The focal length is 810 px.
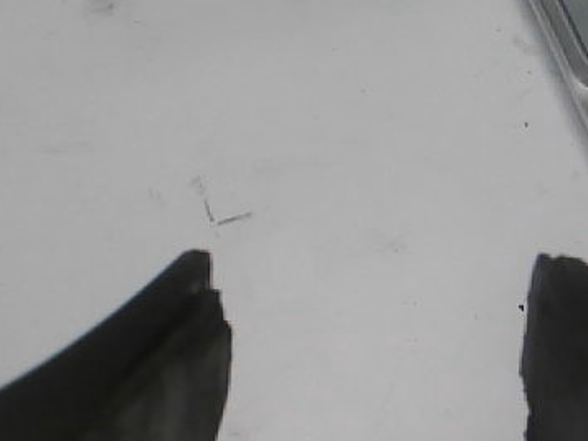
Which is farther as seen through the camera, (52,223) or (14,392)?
(52,223)

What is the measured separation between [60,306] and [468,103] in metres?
0.22

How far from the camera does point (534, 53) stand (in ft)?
1.38

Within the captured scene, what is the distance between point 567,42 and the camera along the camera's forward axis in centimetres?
38.8

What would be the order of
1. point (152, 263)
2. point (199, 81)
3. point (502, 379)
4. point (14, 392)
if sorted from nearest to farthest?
point (14, 392) < point (502, 379) < point (152, 263) < point (199, 81)

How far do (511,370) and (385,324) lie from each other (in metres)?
0.06

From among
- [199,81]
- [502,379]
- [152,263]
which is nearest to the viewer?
[502,379]

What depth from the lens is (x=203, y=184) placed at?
1.333ft

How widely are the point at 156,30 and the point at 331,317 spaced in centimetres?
18.3

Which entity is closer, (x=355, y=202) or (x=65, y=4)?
(x=355, y=202)

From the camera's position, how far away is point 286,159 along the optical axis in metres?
0.41

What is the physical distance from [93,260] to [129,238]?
0.02m

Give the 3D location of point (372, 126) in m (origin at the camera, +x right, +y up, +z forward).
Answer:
(0.040, 0.048, 0.412)

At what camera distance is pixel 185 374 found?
4.20 inches

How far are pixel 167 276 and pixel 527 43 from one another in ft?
1.16

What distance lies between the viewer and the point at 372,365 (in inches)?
14.61

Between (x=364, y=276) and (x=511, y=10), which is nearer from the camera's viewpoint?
(x=364, y=276)

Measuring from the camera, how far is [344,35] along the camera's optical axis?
0.43 meters

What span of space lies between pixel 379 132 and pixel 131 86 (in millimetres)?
131

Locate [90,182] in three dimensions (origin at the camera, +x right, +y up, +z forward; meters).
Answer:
(-0.099, 0.019, 0.410)

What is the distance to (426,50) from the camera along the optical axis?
425 mm

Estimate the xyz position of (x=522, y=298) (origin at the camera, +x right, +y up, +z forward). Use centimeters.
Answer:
(10.7, -3.7, 37.6)

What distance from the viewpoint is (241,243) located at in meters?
0.40
